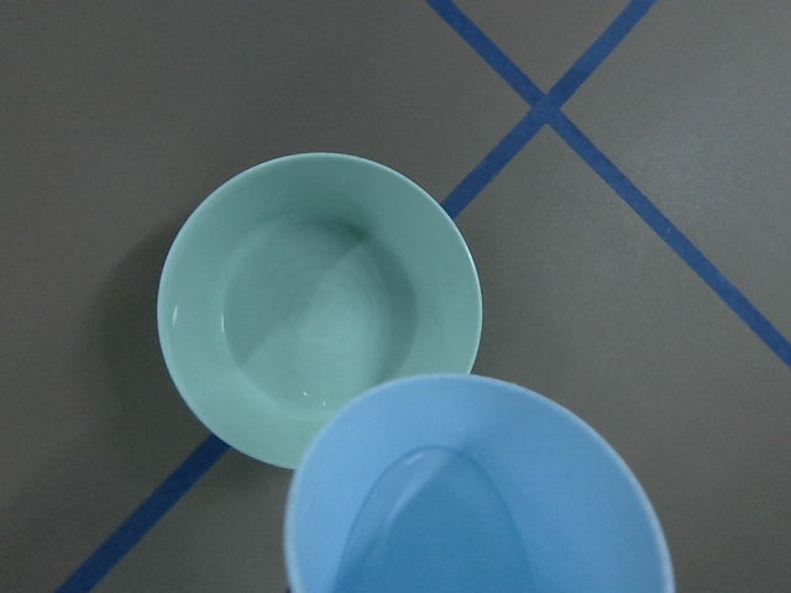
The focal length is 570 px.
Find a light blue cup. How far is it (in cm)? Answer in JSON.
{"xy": [446, 482], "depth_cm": 17.3}
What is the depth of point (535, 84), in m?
0.285
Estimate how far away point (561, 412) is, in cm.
15.8
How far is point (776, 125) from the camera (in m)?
0.306
